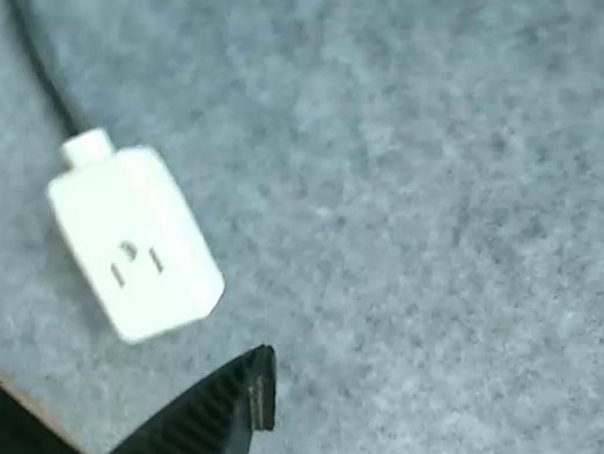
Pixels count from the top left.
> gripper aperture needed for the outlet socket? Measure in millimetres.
34
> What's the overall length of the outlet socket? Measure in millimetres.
59
